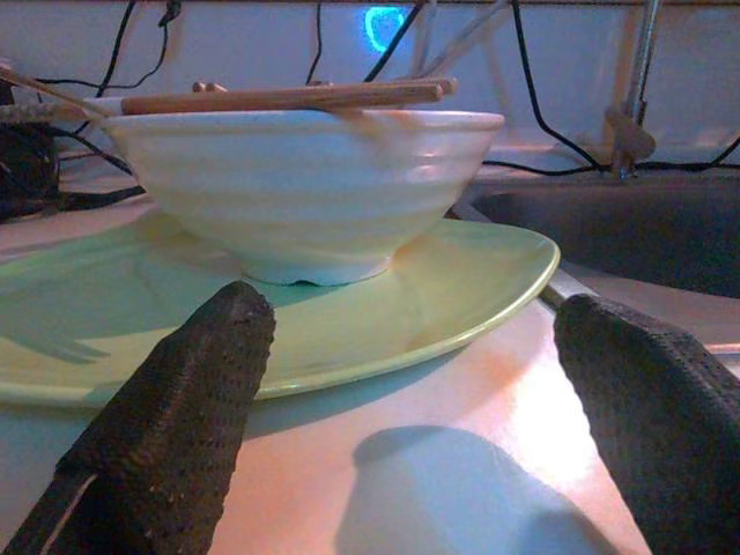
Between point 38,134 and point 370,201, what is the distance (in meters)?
0.48

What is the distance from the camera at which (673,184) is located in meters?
0.53

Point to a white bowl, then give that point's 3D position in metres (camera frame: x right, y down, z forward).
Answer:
(301, 185), at (-0.023, -0.031, 0.149)

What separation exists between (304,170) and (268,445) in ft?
0.26

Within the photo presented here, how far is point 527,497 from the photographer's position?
4.02 inches

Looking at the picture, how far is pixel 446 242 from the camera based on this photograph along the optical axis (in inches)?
9.14

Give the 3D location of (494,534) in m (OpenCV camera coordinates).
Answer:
(0.024, 0.051, 0.094)

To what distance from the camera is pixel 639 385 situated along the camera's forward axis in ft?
0.24

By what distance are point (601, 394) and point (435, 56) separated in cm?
53.4

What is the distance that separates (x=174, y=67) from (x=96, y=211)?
8.36 inches

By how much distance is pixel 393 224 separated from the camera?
17.4 centimetres

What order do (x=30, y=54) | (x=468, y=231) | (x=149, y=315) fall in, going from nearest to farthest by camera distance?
(x=149, y=315)
(x=468, y=231)
(x=30, y=54)

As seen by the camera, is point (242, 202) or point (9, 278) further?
point (9, 278)

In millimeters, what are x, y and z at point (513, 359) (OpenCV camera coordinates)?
(45, 25, 151)

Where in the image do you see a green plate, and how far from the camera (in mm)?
[463,288], 186 mm

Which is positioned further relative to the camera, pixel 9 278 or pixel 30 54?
pixel 30 54

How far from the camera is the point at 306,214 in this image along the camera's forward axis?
160 mm

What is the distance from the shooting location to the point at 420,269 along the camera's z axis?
0.687 ft

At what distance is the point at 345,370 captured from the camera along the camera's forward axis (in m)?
0.12
